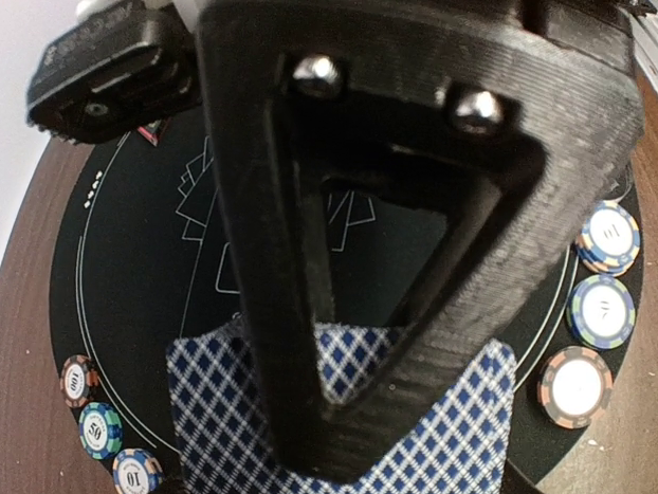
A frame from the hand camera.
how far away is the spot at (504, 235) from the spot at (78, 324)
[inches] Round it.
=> Around 12 inches.
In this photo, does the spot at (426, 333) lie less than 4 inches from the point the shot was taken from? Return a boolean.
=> True
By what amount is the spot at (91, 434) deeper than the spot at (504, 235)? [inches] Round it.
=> Around 6 inches.
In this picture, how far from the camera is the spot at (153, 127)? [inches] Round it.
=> Around 12 inches.
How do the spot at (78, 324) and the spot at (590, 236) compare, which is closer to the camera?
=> The spot at (590, 236).
